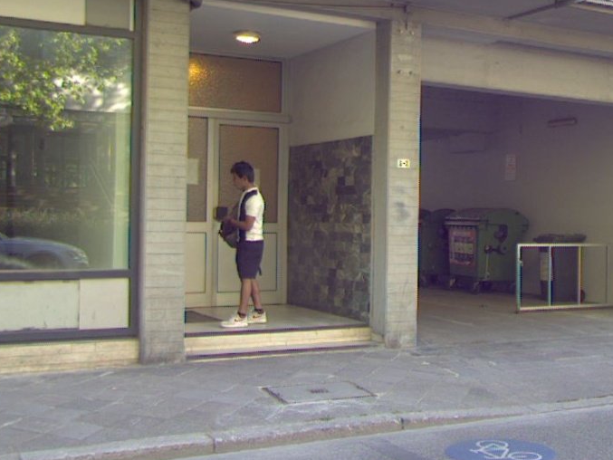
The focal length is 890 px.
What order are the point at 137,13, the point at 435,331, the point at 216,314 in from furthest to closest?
the point at 435,331 > the point at 216,314 > the point at 137,13

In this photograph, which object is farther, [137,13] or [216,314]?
[216,314]

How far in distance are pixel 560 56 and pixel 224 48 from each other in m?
4.27

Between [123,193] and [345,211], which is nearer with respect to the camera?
[123,193]

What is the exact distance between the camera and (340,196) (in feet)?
33.4

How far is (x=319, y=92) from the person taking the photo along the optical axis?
10747 mm

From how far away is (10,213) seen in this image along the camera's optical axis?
15.9 metres

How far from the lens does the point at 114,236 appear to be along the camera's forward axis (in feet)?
29.2

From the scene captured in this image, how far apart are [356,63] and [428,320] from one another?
3.08 m

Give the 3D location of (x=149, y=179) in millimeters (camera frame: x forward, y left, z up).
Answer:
(8310, 1415, 449)

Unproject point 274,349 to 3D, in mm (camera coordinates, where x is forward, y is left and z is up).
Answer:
(8741, 294, -1120)

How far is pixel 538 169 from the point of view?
15242 mm

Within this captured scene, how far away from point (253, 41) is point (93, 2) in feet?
10.0

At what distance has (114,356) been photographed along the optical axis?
831 cm

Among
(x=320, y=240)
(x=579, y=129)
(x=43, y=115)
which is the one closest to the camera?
(x=320, y=240)

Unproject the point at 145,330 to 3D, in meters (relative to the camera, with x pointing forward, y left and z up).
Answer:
(8.41, 1.47, -0.88)

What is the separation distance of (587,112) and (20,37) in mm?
9035

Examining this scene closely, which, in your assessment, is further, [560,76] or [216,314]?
[560,76]

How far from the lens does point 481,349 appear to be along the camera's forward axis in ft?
29.9

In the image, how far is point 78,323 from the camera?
26.8 feet

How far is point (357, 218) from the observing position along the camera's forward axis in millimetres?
9766

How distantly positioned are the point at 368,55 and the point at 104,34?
2772 mm

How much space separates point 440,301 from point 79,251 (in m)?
5.17
